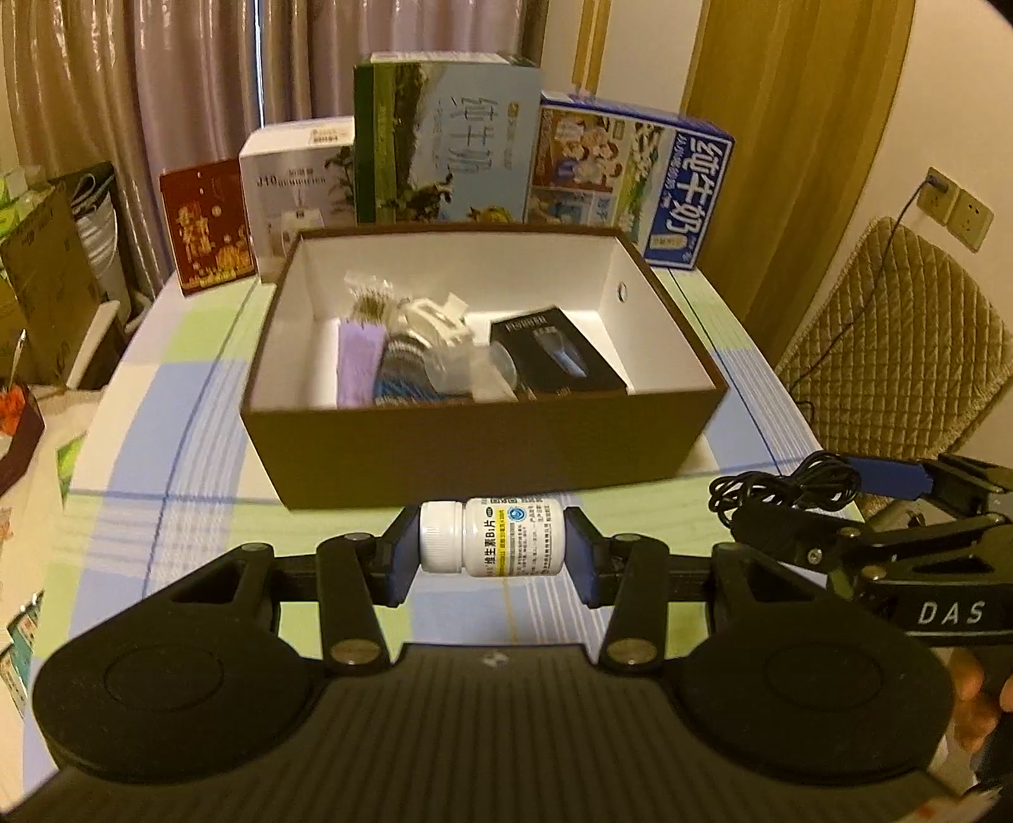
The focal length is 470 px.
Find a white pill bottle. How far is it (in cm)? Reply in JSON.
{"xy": [483, 535], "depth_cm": 13.8}
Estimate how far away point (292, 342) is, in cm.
39.9
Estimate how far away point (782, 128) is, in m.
0.587
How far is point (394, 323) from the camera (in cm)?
45.1
